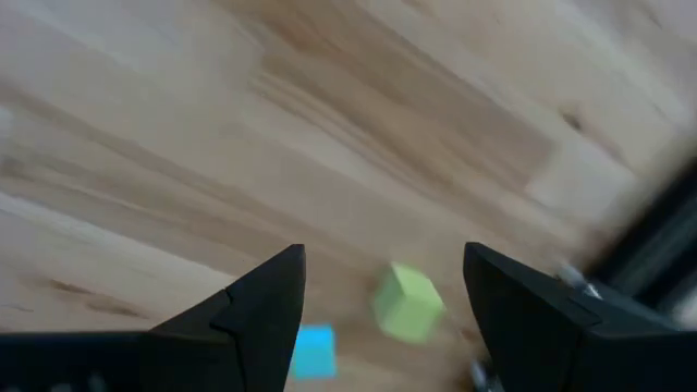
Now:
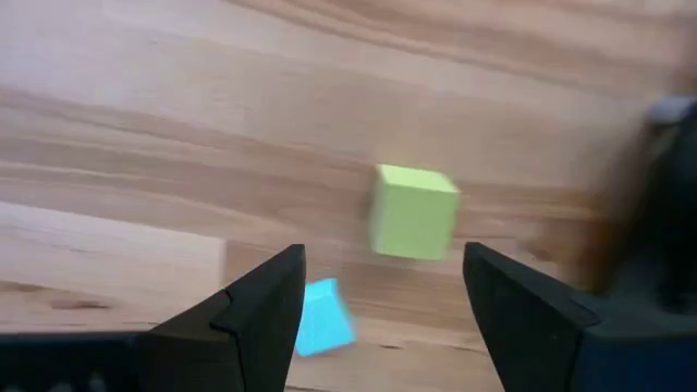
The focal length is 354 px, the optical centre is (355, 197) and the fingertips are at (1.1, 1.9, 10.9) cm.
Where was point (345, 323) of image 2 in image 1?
[334, 362]
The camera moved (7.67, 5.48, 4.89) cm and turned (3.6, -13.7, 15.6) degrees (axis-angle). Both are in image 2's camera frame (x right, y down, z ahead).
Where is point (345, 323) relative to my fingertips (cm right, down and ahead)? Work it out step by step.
In image 1: (334, 362)
Lens distortion: small
Corrected for the turn = (334, 362) rotated by (-3.6, 13.7, -15.6) degrees = (471, 383)
Parallax in x = 471 - 345 = 126 px
Pixels from centre = 471 - 355 = 116 px
Depth = (focal length * move right - pixels from centre * move ahead) / parallax = (354 * 7.67 - 116 * 4.89) / 126 = (2715.18 - 567.24) / 126 = 2147.94 / 126 = 17.0 cm
Right of the camera = (x - centre x) * depth / focal length = (345 - 355) * 17.0 / 354 = -0.5 cm
Down from the camera = (y - centre y) * depth / focal length = (323 - 197) * 17.0 / 354 = 6.1 cm
From the fingertips = (right, down, depth) - fingertips = (-0.5, 6.1, 17.0) - (1.1, 1.9, 10.9) = (-1.6, 4.2, 6.1) cm
Would the fingertips close on that exact spot? no
